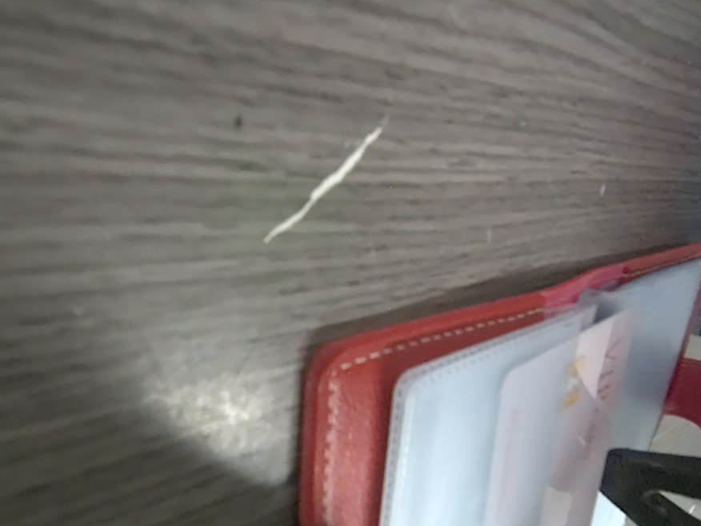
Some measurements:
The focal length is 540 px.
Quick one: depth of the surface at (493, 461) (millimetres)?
121 mm

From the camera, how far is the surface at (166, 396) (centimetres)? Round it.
7 cm

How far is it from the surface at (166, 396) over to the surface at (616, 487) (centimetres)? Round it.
15 cm

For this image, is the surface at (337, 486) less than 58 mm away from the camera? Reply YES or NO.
NO

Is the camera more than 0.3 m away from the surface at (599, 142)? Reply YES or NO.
NO

